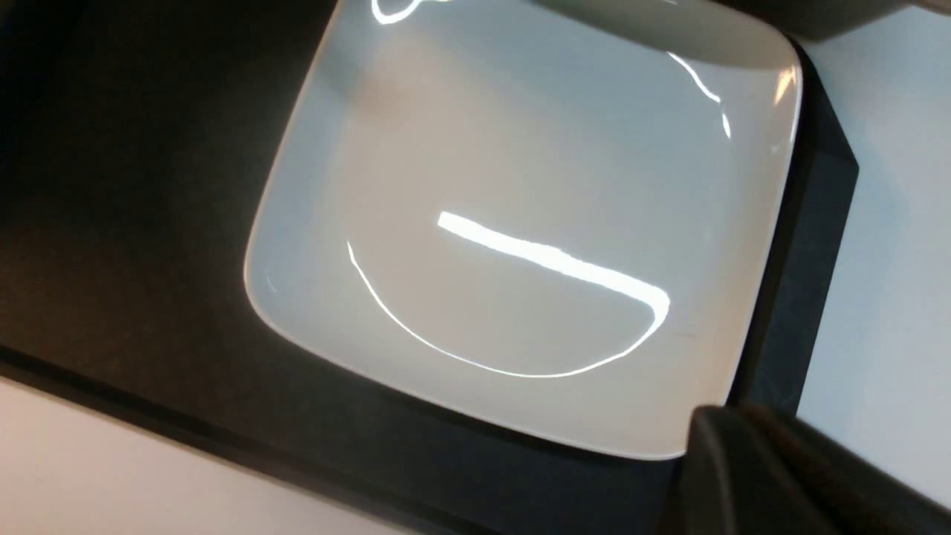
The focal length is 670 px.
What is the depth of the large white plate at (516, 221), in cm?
33.8
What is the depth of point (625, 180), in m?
0.352
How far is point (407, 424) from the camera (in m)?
0.324
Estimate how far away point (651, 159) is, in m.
0.355
